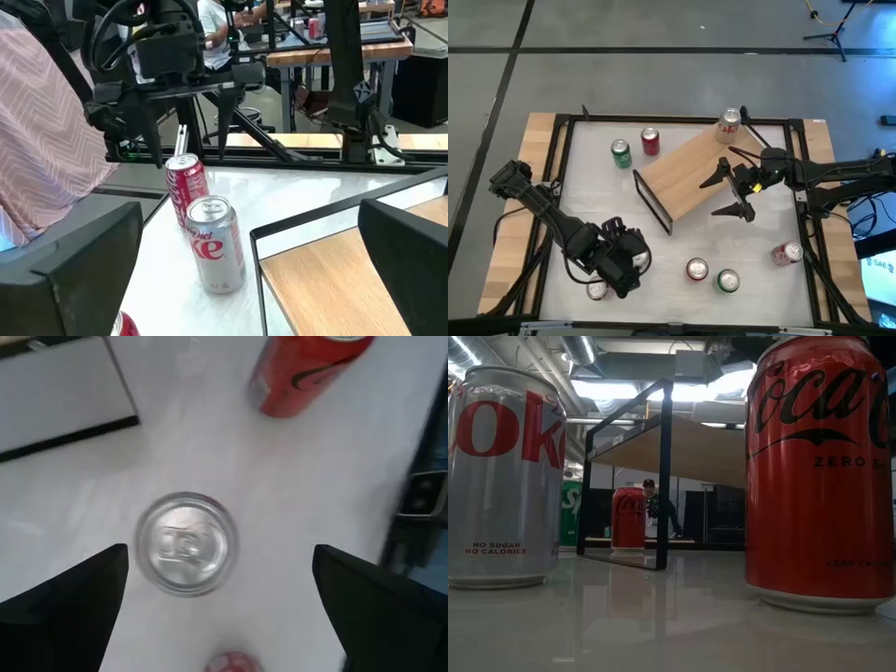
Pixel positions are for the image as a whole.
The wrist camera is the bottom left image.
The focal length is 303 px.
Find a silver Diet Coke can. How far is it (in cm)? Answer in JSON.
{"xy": [187, 542], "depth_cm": 17.1}
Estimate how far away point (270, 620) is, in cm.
28.4
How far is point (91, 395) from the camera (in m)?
0.300
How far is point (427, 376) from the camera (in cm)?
30.3
